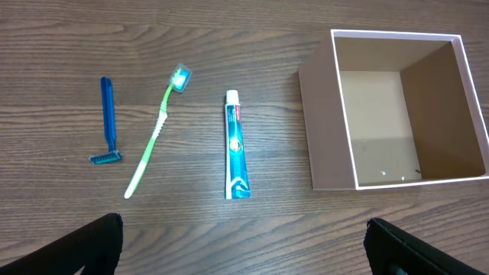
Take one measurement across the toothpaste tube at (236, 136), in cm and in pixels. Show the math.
True size ≈ 14.3 cm
Endpoints: (236, 90), (237, 198)
Apparent size = √((237 - 236)² + (198 - 90)²) = 108 px
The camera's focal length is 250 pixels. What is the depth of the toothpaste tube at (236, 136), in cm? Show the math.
Distance = focal length × true size / apparent size = 250 × 14.3 / 108 = 33.1 cm
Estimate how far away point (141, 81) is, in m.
0.34
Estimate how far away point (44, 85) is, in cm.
31.7
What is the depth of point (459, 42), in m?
0.32
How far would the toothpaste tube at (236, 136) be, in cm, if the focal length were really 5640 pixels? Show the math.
Distance = focal length × true size / apparent size = 5640 × 14.3 / 108 = 746.8 cm
